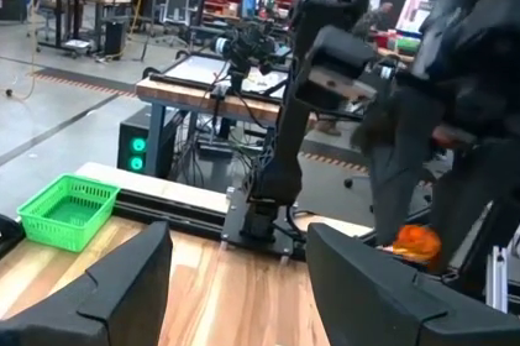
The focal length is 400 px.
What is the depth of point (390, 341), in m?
0.069
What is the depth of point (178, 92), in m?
1.736
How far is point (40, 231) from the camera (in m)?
0.615
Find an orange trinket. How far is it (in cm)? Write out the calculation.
Pixel: (415, 242)
Edges: (397, 234), (438, 252)
Span in the image = sqrt((438 - 397)^2 + (252 - 234)^2) = 45 px
Actual span: about 2.2 cm
Depth = focal length * actual span / span in the image = 400 * 2.2 / 45 = 19.6 cm
